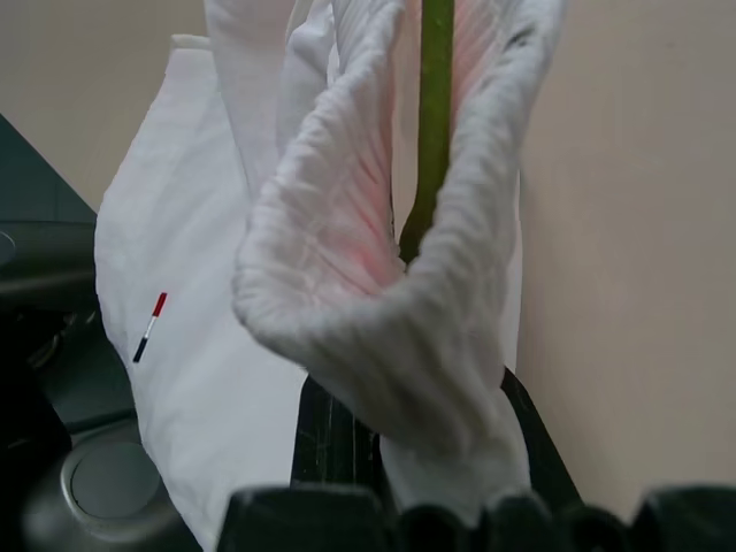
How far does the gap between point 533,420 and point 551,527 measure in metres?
0.037

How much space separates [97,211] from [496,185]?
0.251 m

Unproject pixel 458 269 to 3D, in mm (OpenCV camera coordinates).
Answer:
(17, -1, 80)

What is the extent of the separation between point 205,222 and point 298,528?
0.221m

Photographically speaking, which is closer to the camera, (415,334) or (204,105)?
(415,334)

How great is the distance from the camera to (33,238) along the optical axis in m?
0.423

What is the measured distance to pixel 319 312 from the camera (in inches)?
2.84

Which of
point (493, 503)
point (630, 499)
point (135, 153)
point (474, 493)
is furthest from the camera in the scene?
point (135, 153)

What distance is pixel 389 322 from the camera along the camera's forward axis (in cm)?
7.3

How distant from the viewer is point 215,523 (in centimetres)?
19.8

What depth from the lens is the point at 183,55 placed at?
0.936 ft

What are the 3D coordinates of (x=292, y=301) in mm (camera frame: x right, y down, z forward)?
(-12, 4, 77)

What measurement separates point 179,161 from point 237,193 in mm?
49

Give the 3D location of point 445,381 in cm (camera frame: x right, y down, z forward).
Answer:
(1.5, 1.9, 8.2)

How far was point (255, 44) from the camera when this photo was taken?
21.2 cm

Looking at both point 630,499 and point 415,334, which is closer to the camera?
point 415,334

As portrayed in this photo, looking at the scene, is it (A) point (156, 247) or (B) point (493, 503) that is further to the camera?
(A) point (156, 247)

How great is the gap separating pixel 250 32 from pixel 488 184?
177 millimetres

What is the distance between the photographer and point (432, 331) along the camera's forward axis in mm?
78

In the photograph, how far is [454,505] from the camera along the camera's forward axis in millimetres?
83

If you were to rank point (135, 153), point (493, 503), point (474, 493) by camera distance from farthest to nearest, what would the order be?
point (135, 153), point (474, 493), point (493, 503)

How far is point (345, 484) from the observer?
73 millimetres

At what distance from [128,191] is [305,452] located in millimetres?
238
